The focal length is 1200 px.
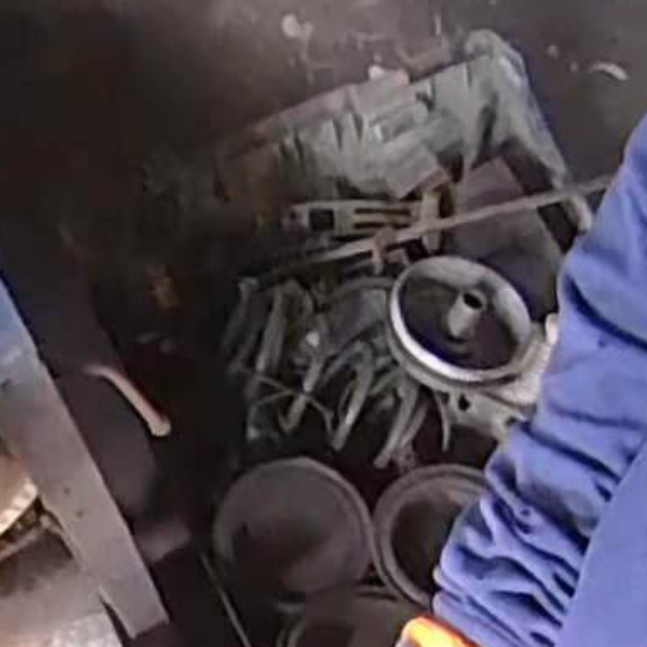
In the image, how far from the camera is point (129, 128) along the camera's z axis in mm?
1922

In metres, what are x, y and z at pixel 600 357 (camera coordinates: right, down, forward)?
(0.113, 0.014, 0.491)

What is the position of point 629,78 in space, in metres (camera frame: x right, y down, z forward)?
(0.487, -0.386, 1.967)

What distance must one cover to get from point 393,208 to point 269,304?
0.288 meters

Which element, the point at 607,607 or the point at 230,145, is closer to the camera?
the point at 607,607

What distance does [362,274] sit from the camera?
1609 mm

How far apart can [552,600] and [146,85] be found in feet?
5.218

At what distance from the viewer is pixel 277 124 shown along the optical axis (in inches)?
68.88

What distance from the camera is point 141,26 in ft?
6.449

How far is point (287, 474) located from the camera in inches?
59.87

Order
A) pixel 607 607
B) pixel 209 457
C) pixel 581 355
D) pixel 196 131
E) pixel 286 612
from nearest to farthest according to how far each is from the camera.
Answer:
pixel 607 607 → pixel 581 355 → pixel 286 612 → pixel 209 457 → pixel 196 131

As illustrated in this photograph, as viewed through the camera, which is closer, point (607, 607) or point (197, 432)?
point (607, 607)

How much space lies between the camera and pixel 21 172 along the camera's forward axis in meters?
1.845

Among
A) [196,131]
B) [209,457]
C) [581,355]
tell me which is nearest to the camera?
[581,355]

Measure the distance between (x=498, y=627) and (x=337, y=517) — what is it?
3.444ft

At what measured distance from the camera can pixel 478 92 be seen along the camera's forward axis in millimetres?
1797

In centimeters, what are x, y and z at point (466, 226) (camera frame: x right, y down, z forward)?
(19.3, -13.0, 165.4)

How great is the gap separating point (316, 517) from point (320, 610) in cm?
15.4

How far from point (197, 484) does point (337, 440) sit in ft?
0.678

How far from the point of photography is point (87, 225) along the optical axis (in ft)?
6.298

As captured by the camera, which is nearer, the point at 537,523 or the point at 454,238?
the point at 537,523

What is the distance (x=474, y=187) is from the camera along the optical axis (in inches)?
69.15

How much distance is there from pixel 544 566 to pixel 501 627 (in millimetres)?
30
